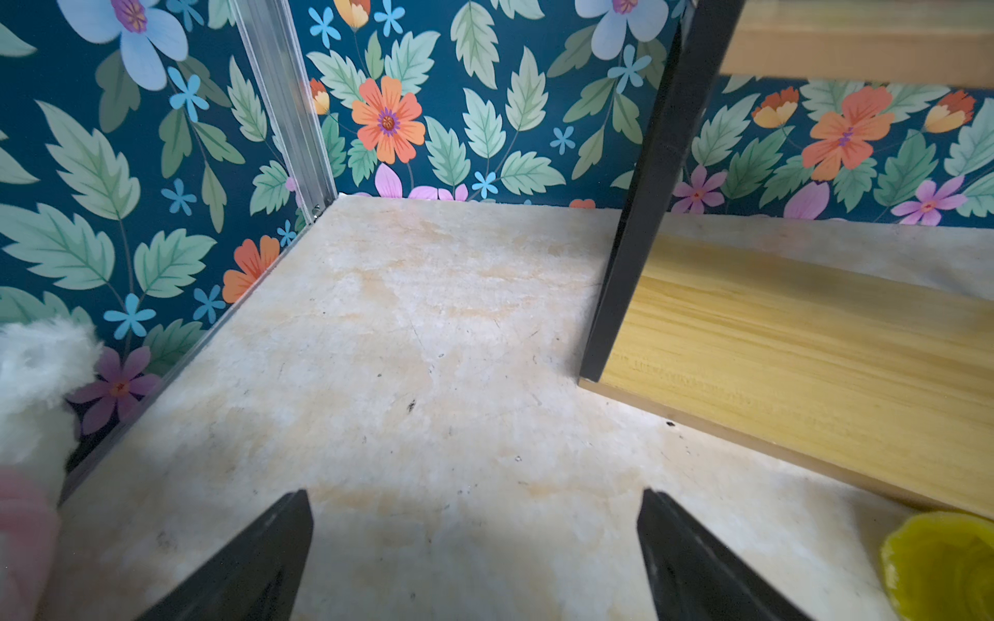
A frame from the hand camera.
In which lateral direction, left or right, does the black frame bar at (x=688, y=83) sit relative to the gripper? right
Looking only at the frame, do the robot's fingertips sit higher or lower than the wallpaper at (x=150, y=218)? lower
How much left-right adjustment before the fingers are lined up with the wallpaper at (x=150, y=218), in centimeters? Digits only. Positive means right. -27
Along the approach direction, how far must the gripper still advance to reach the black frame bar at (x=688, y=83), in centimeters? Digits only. 6
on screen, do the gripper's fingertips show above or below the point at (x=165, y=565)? above
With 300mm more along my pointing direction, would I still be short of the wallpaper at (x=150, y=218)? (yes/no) no
